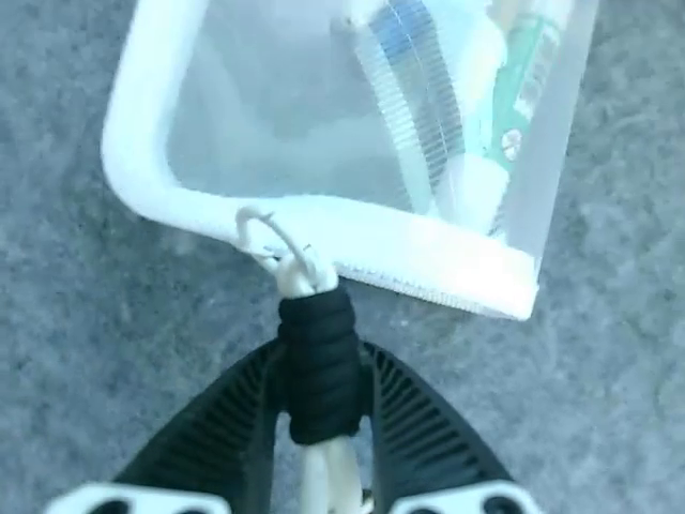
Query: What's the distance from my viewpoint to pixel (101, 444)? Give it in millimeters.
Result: 152
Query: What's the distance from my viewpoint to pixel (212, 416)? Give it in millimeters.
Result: 93
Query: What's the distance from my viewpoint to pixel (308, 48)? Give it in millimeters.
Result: 165
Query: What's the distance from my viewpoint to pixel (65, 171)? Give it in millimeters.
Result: 158
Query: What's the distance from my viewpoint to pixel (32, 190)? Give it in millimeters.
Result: 157
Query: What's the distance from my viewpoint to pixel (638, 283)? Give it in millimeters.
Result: 167
